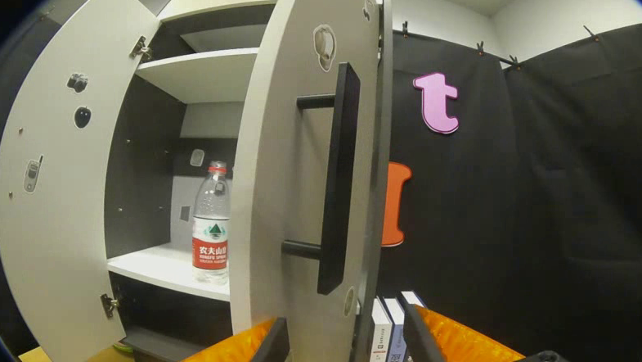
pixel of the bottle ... x=212, y=225
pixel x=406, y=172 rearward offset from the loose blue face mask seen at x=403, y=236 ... Not visible
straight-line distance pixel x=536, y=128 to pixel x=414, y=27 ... 92.9 centimeters
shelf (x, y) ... x=160, y=264
